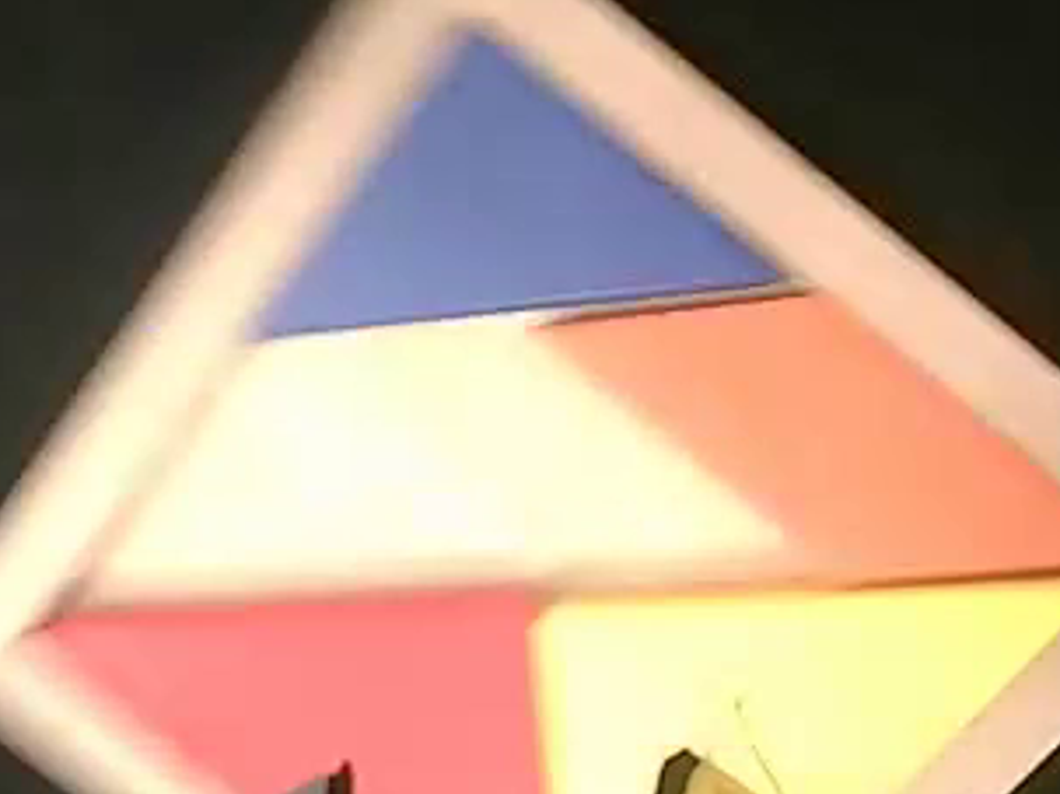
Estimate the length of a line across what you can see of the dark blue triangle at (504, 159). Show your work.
Actual size: about 3.5 cm
Opposite edges: (493, 41), (520, 309)
Size in the image = sqrt((520 - 493)^2 + (309 - 41)^2) = 269 px
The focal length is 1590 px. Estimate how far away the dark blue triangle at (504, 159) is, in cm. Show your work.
Distance = focal length * actual size / size in the image = 1590 * 3.5 / 269 = 20.7 cm
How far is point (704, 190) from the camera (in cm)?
20.8
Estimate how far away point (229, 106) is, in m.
0.219
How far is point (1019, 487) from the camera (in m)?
0.209
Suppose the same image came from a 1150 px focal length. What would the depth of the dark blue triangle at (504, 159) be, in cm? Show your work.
Distance = focal length * actual size / size in the image = 1150 * 3.5 / 269 = 15.0 cm
